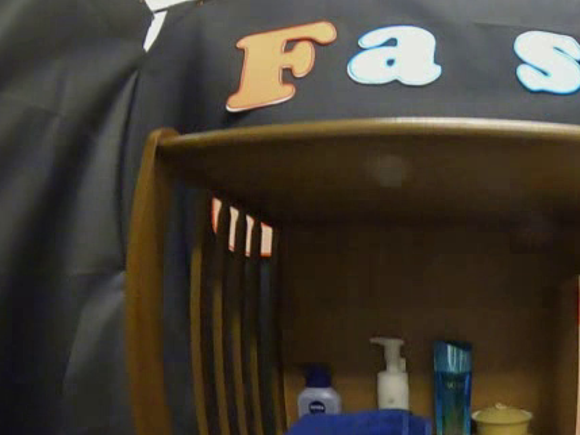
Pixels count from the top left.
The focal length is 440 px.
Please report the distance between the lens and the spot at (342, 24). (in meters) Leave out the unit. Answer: 1.089
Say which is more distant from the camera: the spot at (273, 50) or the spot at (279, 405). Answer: spot at (273, 50)
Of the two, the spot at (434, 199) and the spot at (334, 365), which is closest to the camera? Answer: spot at (434, 199)
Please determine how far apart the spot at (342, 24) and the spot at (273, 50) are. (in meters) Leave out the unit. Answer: 0.193
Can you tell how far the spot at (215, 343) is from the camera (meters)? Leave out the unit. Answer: 0.444
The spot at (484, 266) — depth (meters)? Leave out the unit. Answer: 0.580
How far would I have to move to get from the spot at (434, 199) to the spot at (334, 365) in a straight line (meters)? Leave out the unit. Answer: 0.307
